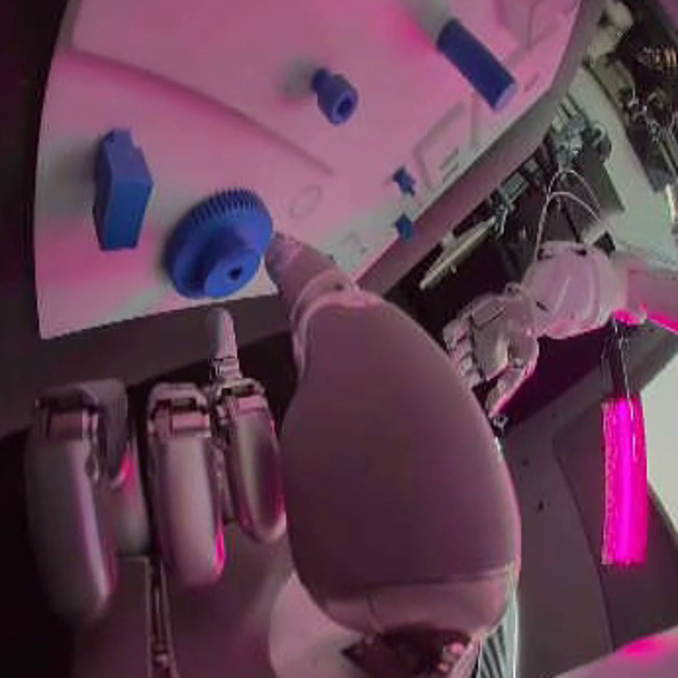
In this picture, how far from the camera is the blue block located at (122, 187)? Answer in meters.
It's roughly 0.050 m from the lens.
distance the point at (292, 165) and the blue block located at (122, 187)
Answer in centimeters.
Around 9.5 cm.
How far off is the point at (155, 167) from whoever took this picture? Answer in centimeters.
Close to 7.5 cm.
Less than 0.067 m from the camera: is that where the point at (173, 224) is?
Nope
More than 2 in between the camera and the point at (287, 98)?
Yep
